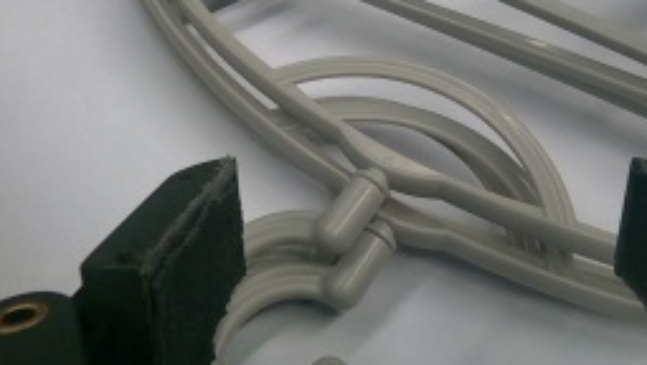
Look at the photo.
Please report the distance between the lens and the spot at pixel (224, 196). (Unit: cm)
That's 9.0cm.
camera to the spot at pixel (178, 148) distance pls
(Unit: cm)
About 23.8cm.
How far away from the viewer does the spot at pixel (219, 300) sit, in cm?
Close to 8.9cm.
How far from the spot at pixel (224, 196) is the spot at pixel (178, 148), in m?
Around 0.155m, point to point.
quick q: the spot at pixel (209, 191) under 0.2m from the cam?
Yep.
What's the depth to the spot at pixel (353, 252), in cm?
About 19.0cm.
